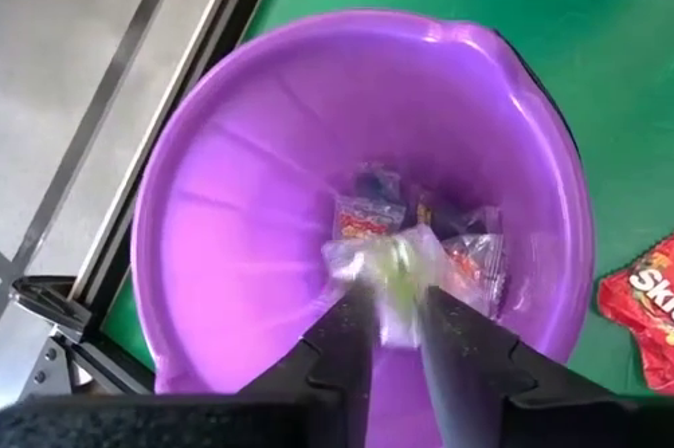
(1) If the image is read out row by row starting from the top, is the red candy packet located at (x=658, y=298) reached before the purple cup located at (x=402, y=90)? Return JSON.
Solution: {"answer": "no"}
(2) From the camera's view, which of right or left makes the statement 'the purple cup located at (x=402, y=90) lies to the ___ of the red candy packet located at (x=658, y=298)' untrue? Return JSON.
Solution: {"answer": "right"}
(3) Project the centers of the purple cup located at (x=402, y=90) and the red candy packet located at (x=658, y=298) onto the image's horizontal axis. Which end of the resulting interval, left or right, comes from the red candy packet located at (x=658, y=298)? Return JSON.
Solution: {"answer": "right"}
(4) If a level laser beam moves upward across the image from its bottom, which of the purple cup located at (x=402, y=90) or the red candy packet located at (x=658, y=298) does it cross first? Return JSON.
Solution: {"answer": "the red candy packet"}
